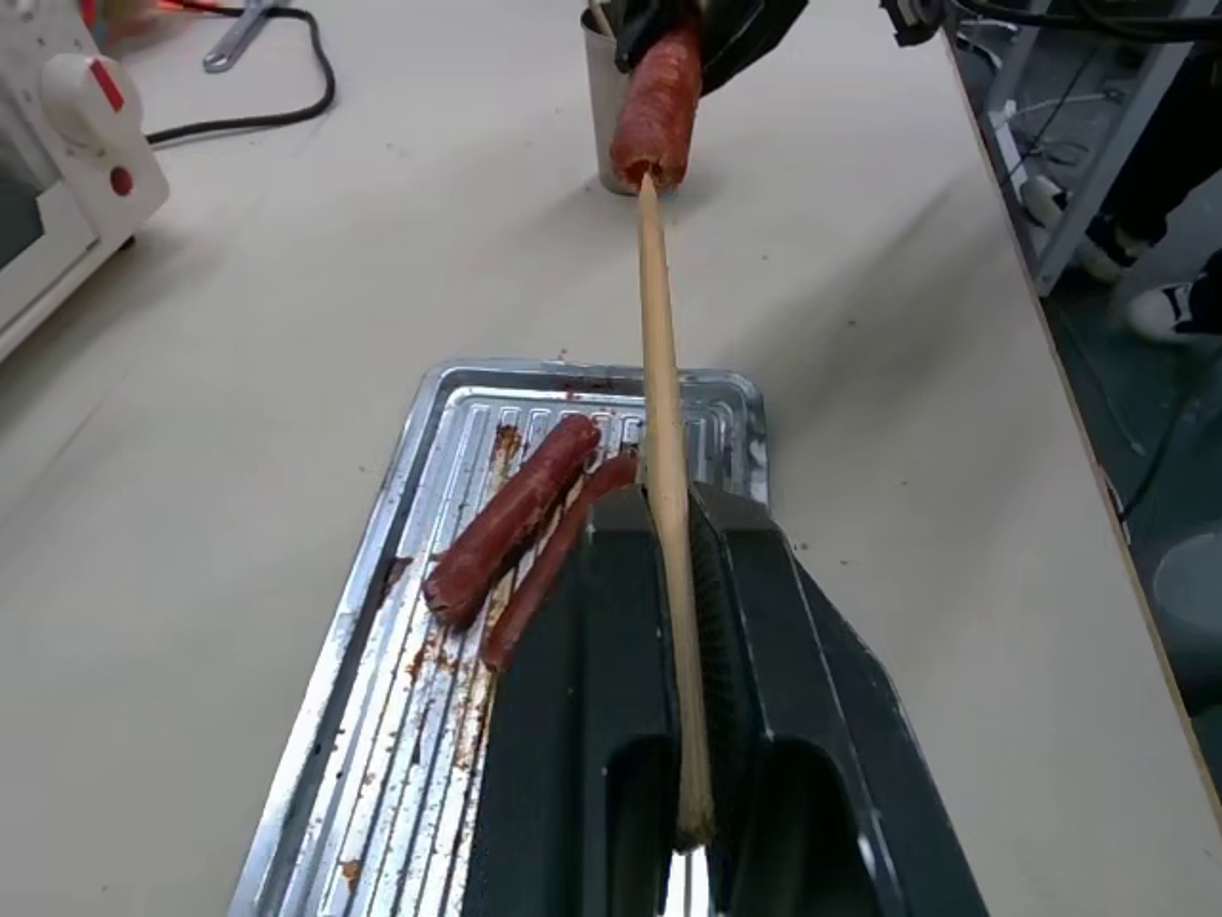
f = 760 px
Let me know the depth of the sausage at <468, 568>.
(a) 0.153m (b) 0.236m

(b)

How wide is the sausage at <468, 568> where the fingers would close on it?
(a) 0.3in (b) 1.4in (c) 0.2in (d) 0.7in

(d)

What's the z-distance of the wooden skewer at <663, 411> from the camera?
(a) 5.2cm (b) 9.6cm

(b)

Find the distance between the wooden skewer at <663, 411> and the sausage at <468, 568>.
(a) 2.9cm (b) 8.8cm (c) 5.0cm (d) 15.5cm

(d)

